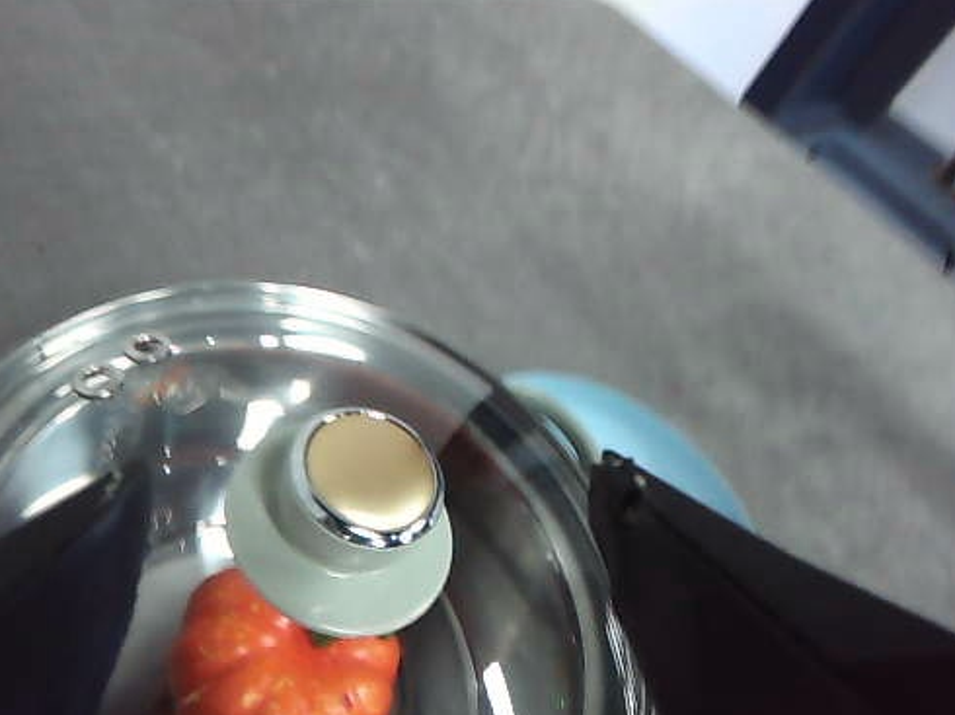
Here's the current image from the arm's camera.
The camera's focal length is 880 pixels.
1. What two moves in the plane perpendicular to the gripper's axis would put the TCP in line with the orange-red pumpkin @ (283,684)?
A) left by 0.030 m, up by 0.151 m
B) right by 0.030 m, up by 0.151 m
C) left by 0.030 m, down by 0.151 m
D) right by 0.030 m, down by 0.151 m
C
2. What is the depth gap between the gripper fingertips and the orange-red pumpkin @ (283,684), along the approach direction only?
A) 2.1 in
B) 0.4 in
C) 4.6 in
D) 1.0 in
C
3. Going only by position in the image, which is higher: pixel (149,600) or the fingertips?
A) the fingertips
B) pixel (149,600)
A
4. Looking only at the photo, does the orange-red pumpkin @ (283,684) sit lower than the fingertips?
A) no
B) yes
B
